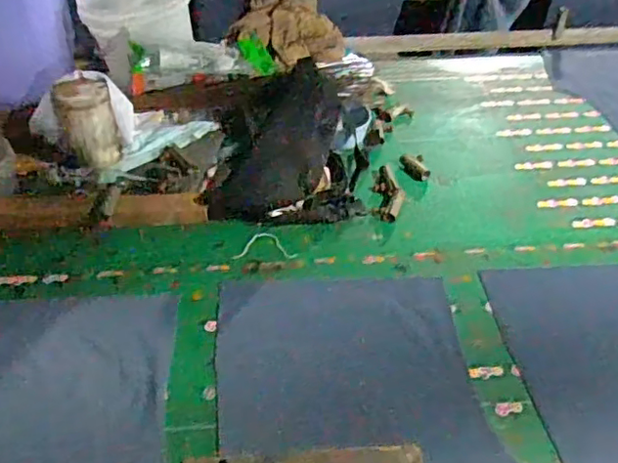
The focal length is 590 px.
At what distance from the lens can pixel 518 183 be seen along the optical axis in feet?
3.469

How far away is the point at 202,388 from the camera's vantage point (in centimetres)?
72.5

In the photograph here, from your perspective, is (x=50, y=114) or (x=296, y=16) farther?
(x=296, y=16)

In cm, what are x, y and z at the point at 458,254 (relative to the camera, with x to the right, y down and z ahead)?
(22.7, 3.5, 90.4)

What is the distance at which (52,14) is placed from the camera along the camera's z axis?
3.625 ft

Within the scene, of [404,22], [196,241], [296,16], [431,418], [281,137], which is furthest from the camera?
[404,22]

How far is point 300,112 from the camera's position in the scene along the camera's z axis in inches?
42.21

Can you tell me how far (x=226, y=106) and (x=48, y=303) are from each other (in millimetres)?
484

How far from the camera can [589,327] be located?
0.806m

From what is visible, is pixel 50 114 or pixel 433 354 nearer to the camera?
pixel 433 354

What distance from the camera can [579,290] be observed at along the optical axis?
865 mm

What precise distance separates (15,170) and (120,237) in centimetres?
25.3

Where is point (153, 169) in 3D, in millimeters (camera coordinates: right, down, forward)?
(-263, -105, 994)

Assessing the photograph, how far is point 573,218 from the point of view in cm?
98.4

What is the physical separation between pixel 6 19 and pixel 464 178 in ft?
2.825

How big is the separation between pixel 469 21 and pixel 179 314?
5.293 feet

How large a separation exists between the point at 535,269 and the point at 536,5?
151.8 centimetres

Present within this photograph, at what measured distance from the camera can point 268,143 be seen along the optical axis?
105.1cm

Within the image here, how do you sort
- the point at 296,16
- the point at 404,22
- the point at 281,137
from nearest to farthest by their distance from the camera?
the point at 281,137
the point at 296,16
the point at 404,22

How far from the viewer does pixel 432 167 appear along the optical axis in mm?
1095

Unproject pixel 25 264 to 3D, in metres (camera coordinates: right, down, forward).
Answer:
(-0.419, 0.048, 0.869)

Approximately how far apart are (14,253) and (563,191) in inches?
35.40
